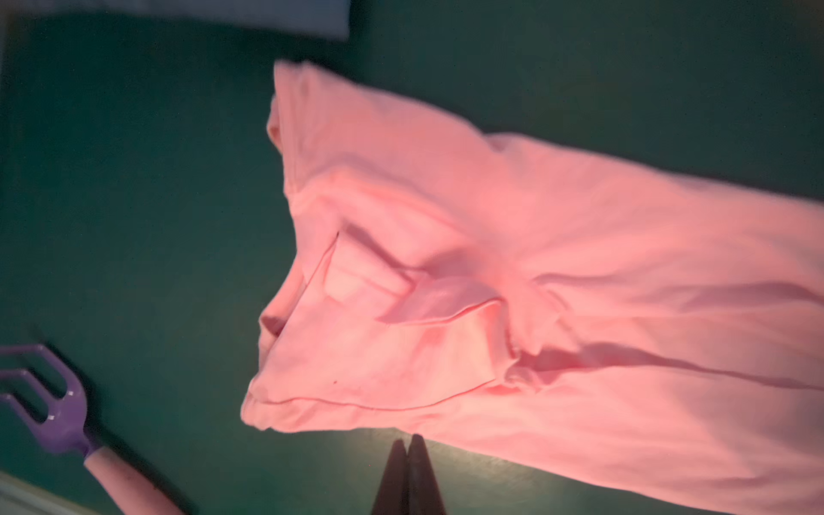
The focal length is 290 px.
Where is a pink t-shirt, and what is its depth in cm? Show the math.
Location: (545, 304)
Edges: (518, 462), (574, 149)
Apparent size = √((574 − 518)² + (462 − 149)²) = 318 px
Real size ≈ 23.5 cm
Depth = focal length × real size ÷ apparent size = 290 × 23.5 ÷ 318 = 21.4 cm
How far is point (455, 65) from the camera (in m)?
0.207
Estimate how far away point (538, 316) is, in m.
0.224
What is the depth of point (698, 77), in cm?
19.7
